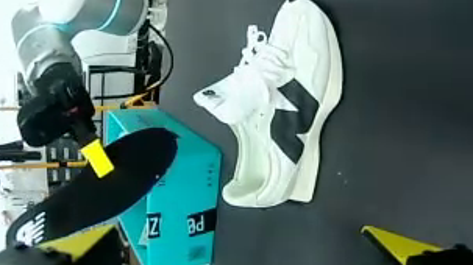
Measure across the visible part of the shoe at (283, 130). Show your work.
True size ≈ 25.2 cm
Edges: (253, 27), (304, 201)
Size in pixels = sqrt((304 - 253)^2 + (201 - 27)^2) = 181 px
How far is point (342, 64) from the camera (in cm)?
40.8
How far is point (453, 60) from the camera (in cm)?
28.1
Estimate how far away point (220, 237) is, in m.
0.685
